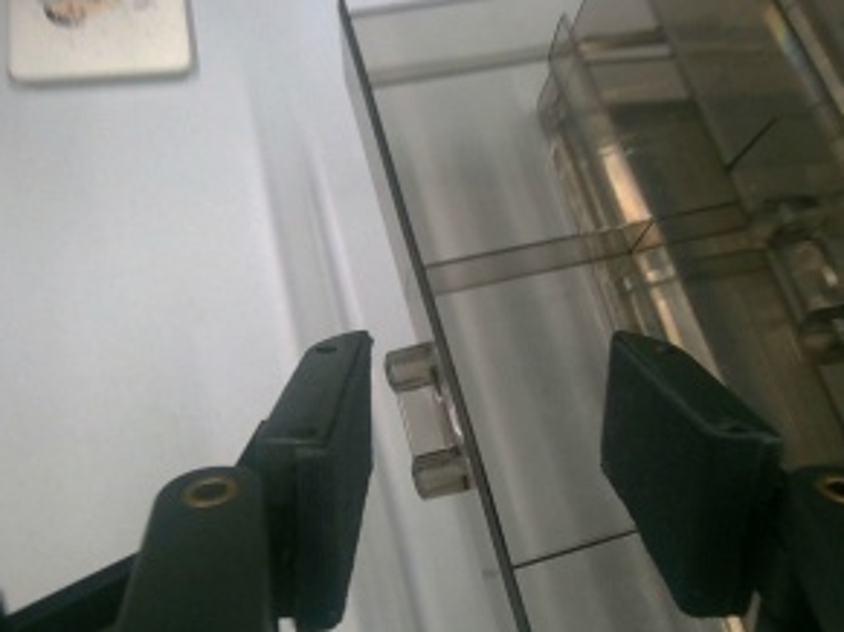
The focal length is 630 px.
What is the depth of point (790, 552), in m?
0.065
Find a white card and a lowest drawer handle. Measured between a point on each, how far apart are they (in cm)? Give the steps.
White card: at (82, 36), depth ≈ 21.7 cm
Lowest drawer handle: at (413, 369), depth ≈ 14.5 cm
Difference across the image ≈ 16.2 cm
Depth difference = 21.7 − 14.5 = 7.2 cm
Distance = √(difference across the image² + depth difference²) = √(16.2² + 7.2²) = 17.7 cm
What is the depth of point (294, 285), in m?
0.201
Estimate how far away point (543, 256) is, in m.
0.219
